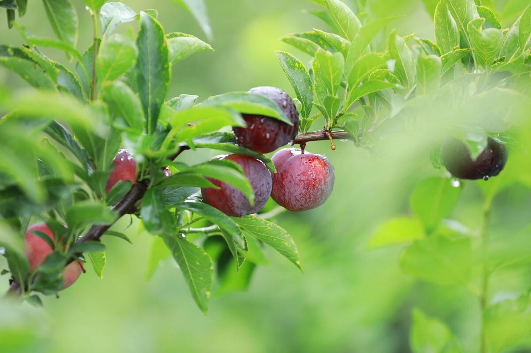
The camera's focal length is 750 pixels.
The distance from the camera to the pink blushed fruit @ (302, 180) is 0.554 m.
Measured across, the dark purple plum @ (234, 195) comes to 0.046 m.
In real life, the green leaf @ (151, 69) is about 0.073 m long.
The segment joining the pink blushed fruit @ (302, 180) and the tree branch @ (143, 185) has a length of 0.129 m.
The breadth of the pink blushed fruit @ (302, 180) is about 0.047 m.
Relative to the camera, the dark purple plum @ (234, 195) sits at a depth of 0.511 m.
